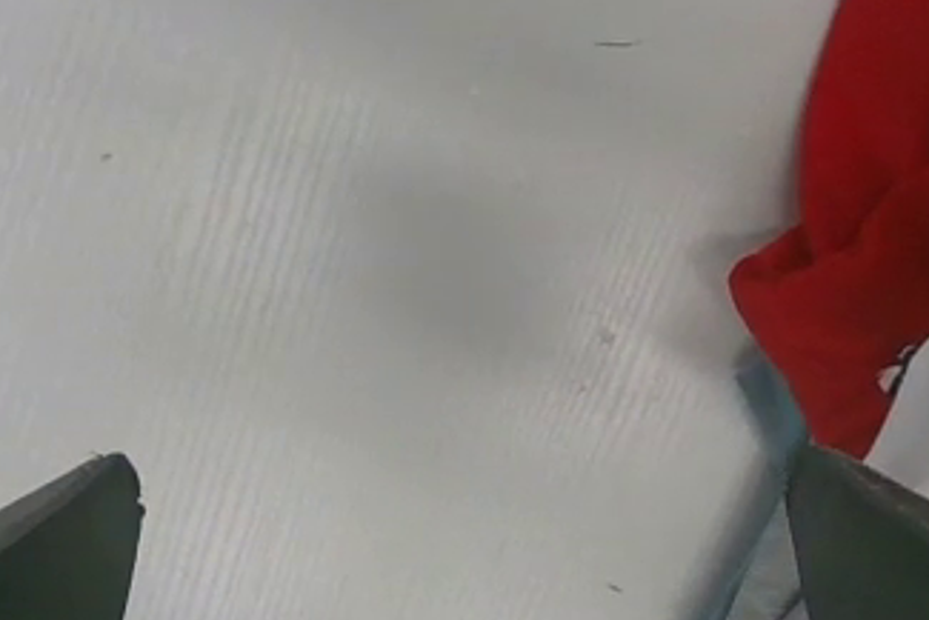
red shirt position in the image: x=881, y=192
